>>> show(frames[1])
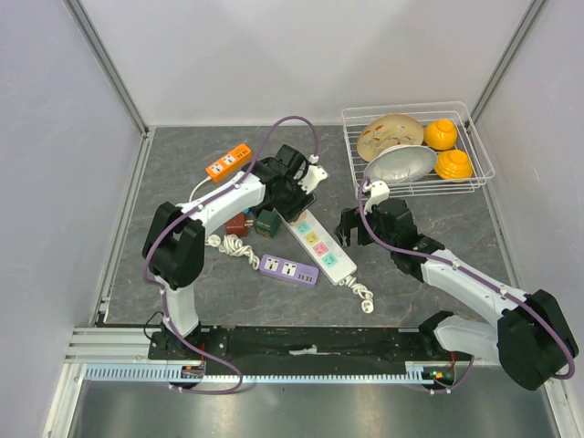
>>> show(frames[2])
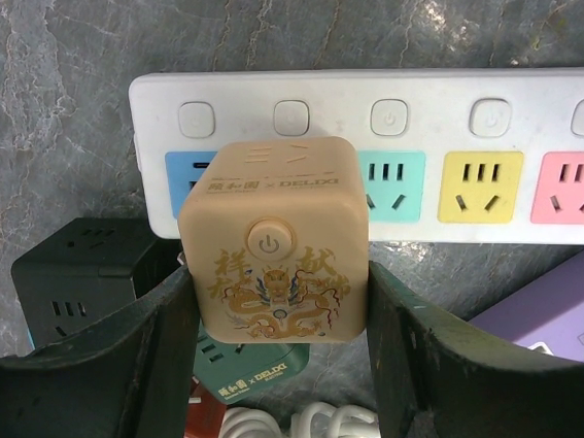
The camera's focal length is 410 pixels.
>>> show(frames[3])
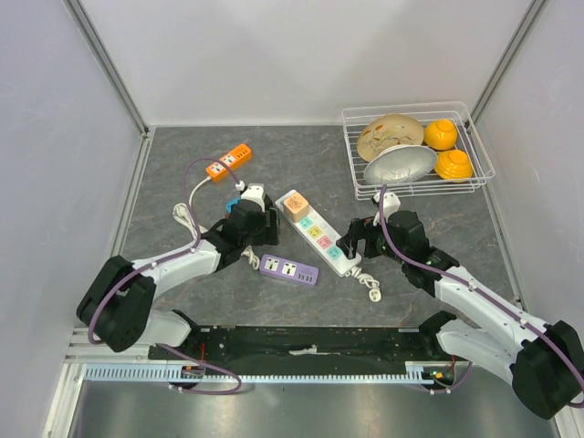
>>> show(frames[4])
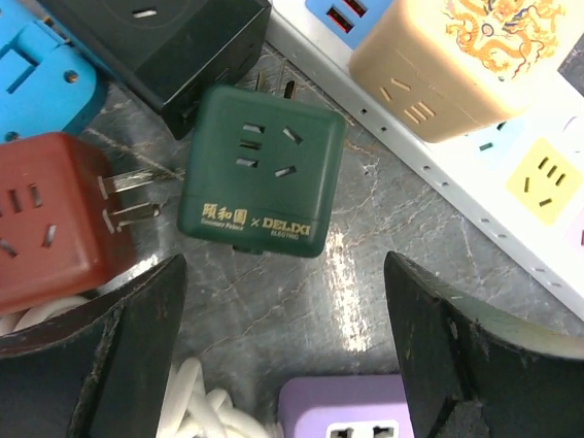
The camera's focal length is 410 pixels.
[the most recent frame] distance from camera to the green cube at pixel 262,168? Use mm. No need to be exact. 146 millimetres
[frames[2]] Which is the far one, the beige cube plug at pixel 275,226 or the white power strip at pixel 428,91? The white power strip
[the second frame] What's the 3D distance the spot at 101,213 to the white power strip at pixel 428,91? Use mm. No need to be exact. 187 millimetres
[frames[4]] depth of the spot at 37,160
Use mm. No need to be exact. 134 millimetres
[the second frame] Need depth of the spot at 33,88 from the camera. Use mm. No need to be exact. 207 millimetres
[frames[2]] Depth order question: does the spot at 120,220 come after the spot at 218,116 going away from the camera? Yes
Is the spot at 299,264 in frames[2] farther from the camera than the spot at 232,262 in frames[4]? No
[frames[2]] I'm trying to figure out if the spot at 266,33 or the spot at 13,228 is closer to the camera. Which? The spot at 266,33
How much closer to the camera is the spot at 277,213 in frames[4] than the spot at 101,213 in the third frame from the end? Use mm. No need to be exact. 86 millimetres
